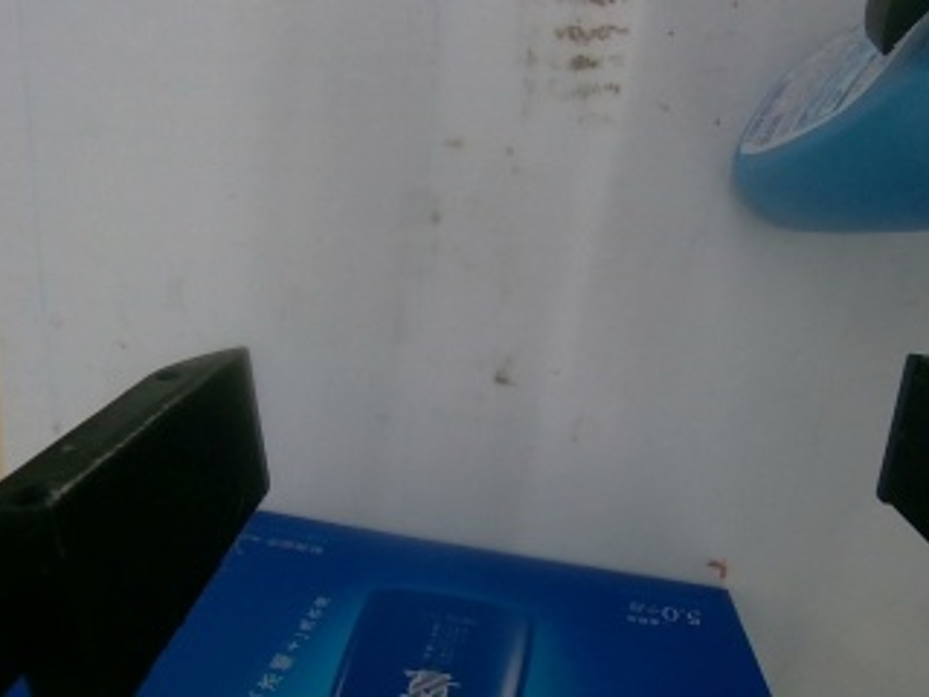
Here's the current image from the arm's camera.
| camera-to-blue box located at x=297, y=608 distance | 0.24 m. |
